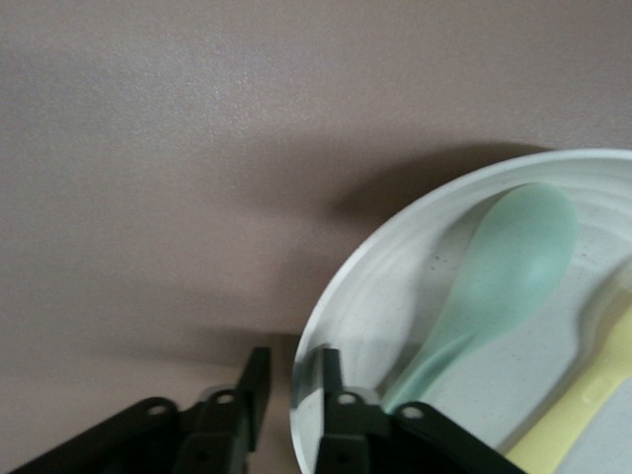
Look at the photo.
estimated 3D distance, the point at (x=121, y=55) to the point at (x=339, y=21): 8.3 centimetres
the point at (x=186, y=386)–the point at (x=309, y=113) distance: 13.5 centimetres
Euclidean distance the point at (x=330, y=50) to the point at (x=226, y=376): 14.6 centimetres
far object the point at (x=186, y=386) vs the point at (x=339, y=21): the point at (x=186, y=386)
